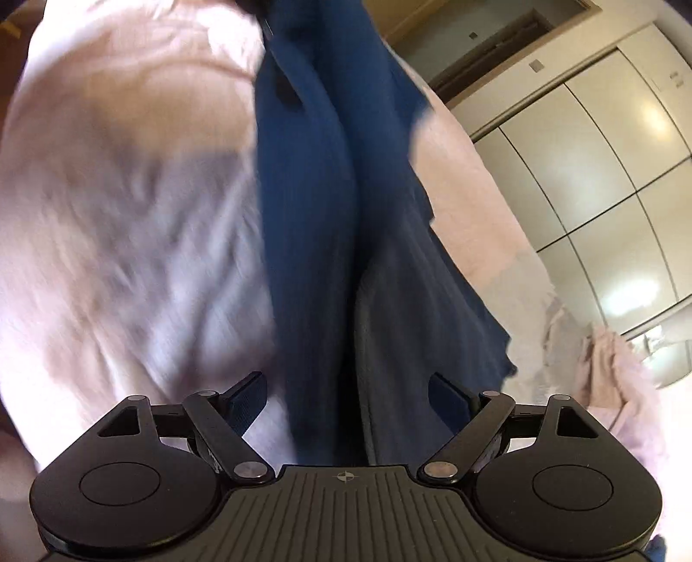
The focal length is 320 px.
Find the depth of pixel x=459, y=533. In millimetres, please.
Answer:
The depth is 39 millimetres.
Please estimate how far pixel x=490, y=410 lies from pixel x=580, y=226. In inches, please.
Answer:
The distance is about 92.3 inches.
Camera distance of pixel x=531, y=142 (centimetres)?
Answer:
It's 177.0 centimetres away.
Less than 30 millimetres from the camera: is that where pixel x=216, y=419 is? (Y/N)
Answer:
N
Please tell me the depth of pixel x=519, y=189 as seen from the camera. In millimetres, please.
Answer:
It's roughly 1937 millimetres from the lens.
